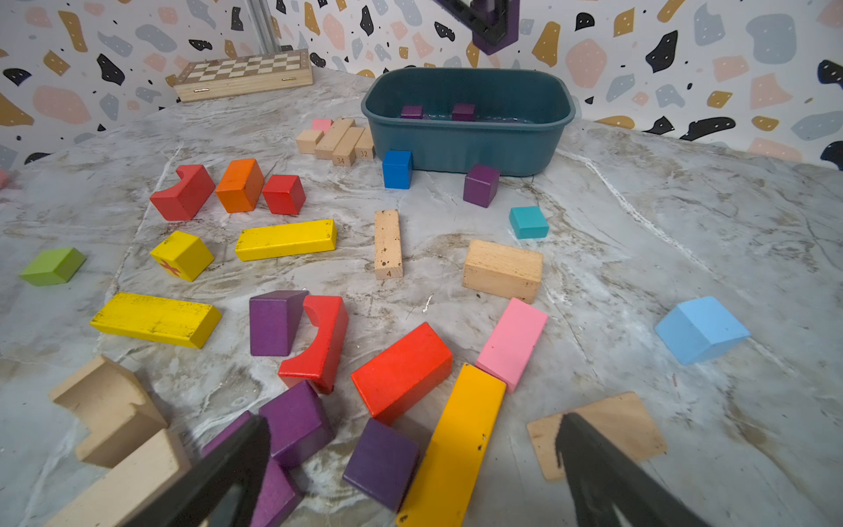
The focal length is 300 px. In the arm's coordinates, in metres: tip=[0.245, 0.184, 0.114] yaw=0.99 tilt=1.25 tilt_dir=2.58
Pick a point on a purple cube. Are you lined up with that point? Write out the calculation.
Purple cube: pixel (384, 458)
Spot straight below the gripper: (424, 488)
Gap right in the image ≈ -0.020 m
Gap up in the image ≈ 0.010 m
Image right, in the arm's axes = (cos(yaw), sin(yaw)) = (cos(0.99), sin(0.99)) = (0.549, 0.836)
Image up, in the arm's axes = (-sin(yaw), cos(yaw)) = (-0.836, 0.549)
Move = gap right * image right + gap up * image up = -0.020 * (0.549, 0.836) + 0.010 * (-0.836, 0.549) = (-0.019, -0.011) m
New position = tip + move = (0.245, 0.184) + (-0.019, -0.011) = (0.226, 0.173) m
Distance to move = sqrt((-0.019)^2 + (-0.011)^2) = 0.022 m
Lined up (within 0.02 m)? 0.022 >= 0.02, so no
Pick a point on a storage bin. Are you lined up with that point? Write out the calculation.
Storage bin: pixel (522, 99)
Spot straight below the gripper: (424, 488)
Gap right in the image ≈ 0.146 m
Gap up in the image ≈ 0.417 m
Image right, in the arm's axes = (cos(yaw), sin(yaw)) = (cos(0.99), sin(0.99)) = (0.549, 0.836)
Image up, in the arm's axes = (-sin(yaw), cos(yaw)) = (-0.836, 0.549)
Move = gap right * image right + gap up * image up = 0.146 * (0.549, 0.836) + 0.417 * (-0.836, 0.549) = (-0.268, 0.351) m
New position = tip + move = (0.245, 0.184) + (-0.268, 0.351) = (-0.023, 0.535) m
Distance to move = sqrt((-0.268)^2 + 0.351^2) = 0.442 m
Lined up (within 0.02 m)? 0.442 >= 0.02, so no
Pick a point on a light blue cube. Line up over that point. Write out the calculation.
Light blue cube: pixel (698, 330)
Spot straight below the gripper: (424, 488)
Gap right in the image ≈ 0.179 m
Gap up in the image ≈ 0.076 m
Image right, in the arm's axes = (cos(yaw), sin(yaw)) = (cos(0.99), sin(0.99)) = (0.549, 0.836)
Image up, in the arm's axes = (-sin(yaw), cos(yaw)) = (-0.836, 0.549)
Move = gap right * image right + gap up * image up = 0.179 * (0.549, 0.836) + 0.076 * (-0.836, 0.549) = (0.035, 0.191) m
New position = tip + move = (0.245, 0.184) + (0.035, 0.191) = (0.280, 0.375) m
Distance to move = sqrt(0.035^2 + 0.191^2) = 0.194 m
Lined up to begin with (within 0.02 m)? 0.194 >= 0.02, so no
